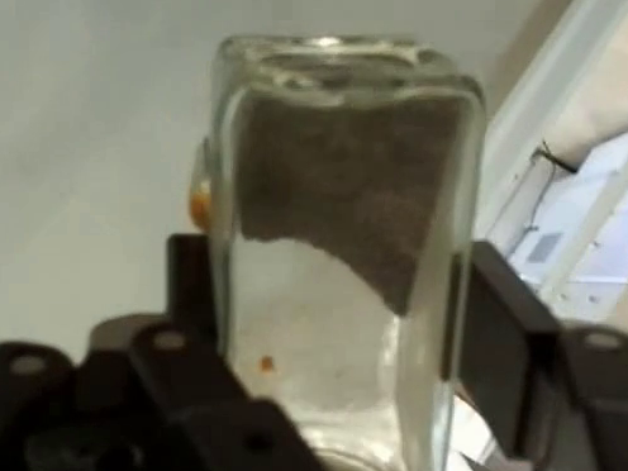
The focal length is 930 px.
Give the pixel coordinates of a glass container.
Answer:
[348, 153]

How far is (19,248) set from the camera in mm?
1798

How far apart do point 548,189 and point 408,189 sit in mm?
4049

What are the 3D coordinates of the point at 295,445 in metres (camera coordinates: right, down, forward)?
(-0.002, 0.022, 0.099)

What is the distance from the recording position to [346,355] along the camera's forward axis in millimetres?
158

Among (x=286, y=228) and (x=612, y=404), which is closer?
(x=612, y=404)

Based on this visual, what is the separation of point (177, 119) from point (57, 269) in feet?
1.25

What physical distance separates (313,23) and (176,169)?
0.39m

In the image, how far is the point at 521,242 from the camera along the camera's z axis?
3991mm

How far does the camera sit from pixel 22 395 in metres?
0.11

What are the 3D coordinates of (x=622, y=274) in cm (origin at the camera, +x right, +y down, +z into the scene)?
(83.8, 10.3, 277.4)

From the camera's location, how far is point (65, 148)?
1.80 metres

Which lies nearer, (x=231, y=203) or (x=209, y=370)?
(x=209, y=370)

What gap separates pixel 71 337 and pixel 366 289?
172.2 centimetres

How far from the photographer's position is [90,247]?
1799 mm

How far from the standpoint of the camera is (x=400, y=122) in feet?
0.49

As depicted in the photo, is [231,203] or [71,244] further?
[71,244]

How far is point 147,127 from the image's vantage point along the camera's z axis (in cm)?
180.2
